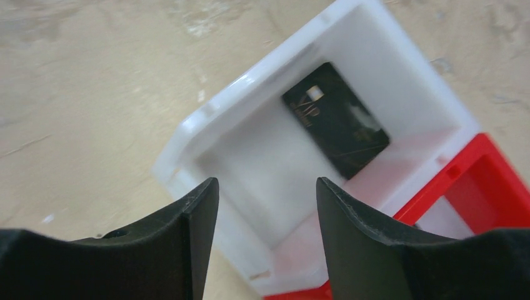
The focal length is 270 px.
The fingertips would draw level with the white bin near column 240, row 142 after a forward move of 0.068 metres.
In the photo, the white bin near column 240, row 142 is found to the left of the gripper.
